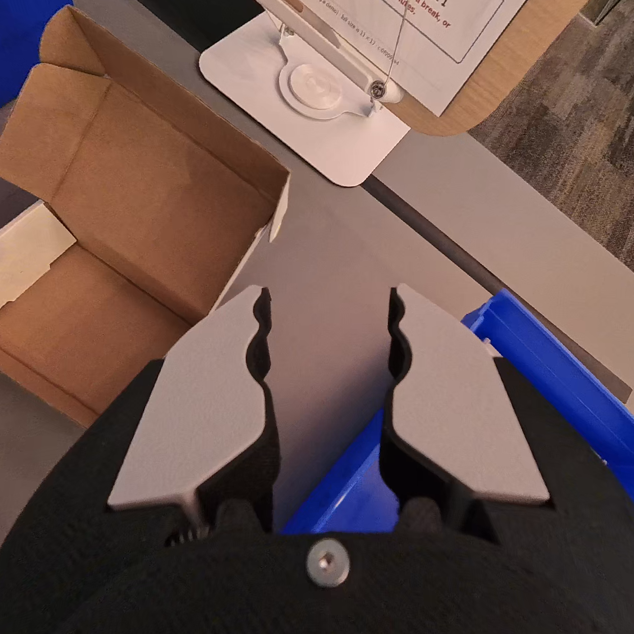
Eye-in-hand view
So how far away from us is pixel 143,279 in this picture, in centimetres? Around 30 cm.
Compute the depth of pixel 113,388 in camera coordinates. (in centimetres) Depth: 30 cm.
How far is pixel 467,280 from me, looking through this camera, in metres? The camera is 0.41 m from pixel 467,280.
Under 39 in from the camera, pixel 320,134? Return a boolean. true
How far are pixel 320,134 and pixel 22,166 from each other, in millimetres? The distance is about 280 mm.
